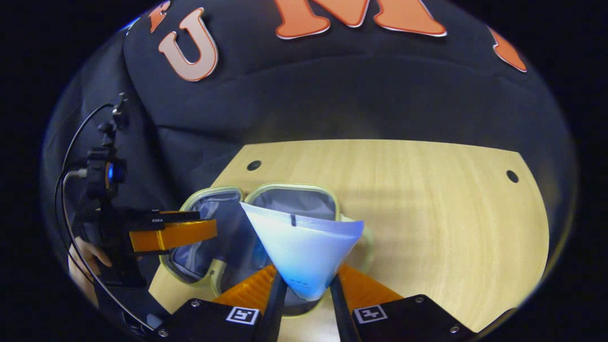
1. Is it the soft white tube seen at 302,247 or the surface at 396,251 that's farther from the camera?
The surface at 396,251
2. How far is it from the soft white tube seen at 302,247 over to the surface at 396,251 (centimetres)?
About 30.1 centimetres
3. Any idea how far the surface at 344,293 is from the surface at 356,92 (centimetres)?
About 46.3 centimetres
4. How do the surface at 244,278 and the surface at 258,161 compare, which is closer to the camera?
The surface at 244,278
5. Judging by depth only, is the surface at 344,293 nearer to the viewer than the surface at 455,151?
Yep
